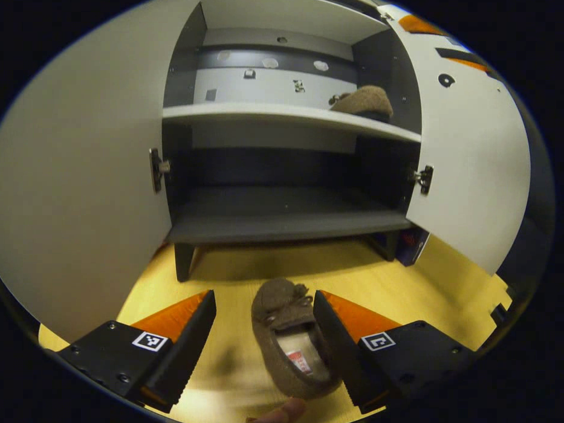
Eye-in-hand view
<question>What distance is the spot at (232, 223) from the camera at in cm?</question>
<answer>29.3 centimeters</answer>
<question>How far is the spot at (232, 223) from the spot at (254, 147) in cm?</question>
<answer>28.2 centimeters</answer>
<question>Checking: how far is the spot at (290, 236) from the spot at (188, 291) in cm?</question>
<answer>20.4 centimeters</answer>
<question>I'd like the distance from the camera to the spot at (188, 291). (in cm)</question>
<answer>27.6 centimeters</answer>
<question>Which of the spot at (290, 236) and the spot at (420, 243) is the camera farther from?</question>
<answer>the spot at (420, 243)</answer>
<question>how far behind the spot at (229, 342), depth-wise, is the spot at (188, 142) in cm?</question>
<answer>18.9 centimeters</answer>
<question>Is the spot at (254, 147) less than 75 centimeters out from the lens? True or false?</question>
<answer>true</answer>
